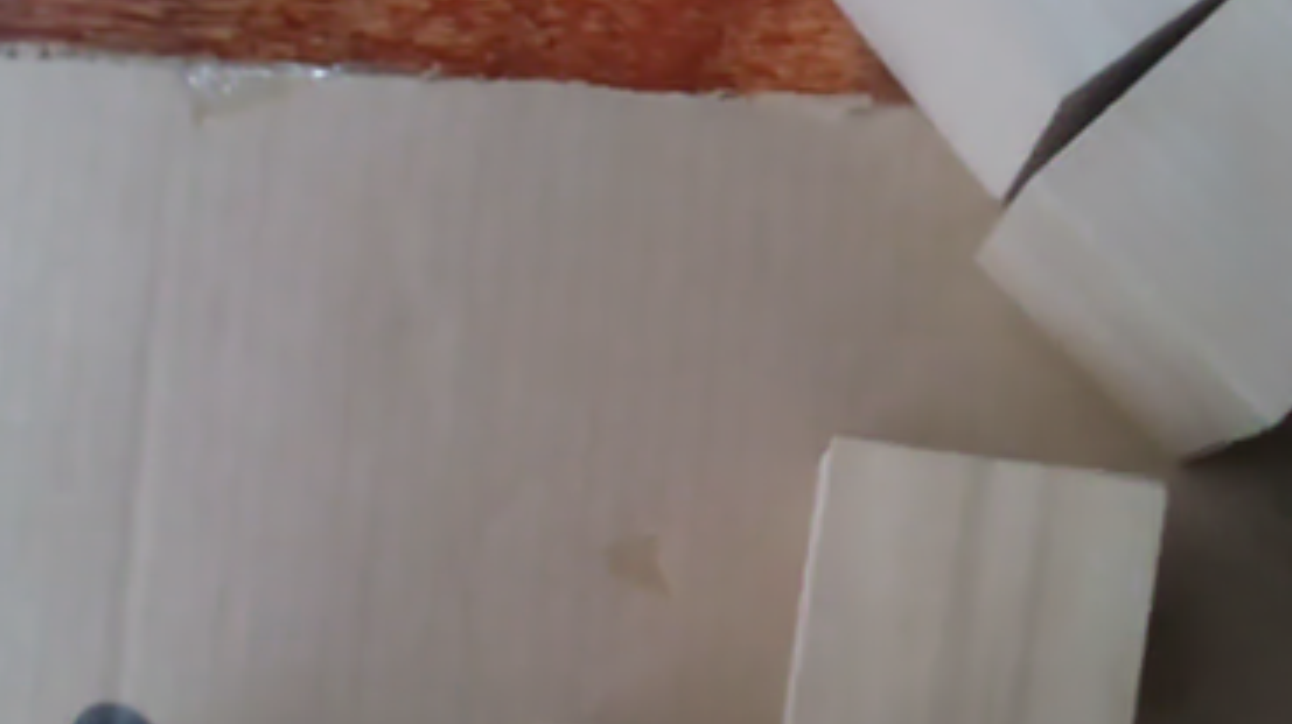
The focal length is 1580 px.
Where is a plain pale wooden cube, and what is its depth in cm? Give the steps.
Pixel: (978, 578)
Edges: (804, 602), (1139, 653)
Apparent size = sqrt((1139 - 804)^2 + (653 - 602)^2) = 339 px
Physical size: about 5.9 cm
Distance from the camera = focal length * physical size / apparent size = 1580 * 5.9 / 339 = 27.5 cm
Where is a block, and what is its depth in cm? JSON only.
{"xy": [1265, 201], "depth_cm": 27.9}
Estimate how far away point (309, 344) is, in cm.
35.1
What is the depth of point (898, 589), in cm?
28.0
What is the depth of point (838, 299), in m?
0.343
